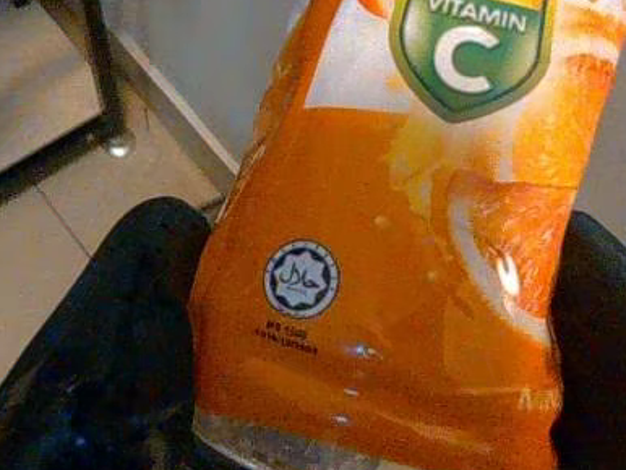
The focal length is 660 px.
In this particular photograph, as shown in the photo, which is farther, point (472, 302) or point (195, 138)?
point (195, 138)

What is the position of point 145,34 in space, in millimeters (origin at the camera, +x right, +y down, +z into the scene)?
(-189, -225, 723)

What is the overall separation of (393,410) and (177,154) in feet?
2.559

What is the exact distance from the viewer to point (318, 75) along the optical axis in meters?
0.076

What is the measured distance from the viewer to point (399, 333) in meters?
0.071

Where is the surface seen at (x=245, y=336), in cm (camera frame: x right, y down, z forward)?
(-0.7, 1.1, 7.4)

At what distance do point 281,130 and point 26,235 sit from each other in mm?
767

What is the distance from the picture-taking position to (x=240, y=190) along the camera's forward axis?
0.080 m

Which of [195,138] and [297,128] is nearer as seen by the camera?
[297,128]

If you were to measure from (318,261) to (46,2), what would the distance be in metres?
0.897

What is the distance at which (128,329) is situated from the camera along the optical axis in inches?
2.77

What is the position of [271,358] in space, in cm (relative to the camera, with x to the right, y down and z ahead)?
(-0.4, 1.3, 7.3)

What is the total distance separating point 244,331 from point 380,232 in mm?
19

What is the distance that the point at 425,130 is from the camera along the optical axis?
0.237 ft

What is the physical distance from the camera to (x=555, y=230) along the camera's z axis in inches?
2.91

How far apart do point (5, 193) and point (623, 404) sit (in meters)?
0.820

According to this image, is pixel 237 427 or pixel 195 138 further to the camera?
pixel 195 138

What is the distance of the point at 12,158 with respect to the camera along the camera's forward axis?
781 millimetres

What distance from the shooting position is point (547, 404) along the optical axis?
72 mm

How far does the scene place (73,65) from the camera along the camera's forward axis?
0.819m
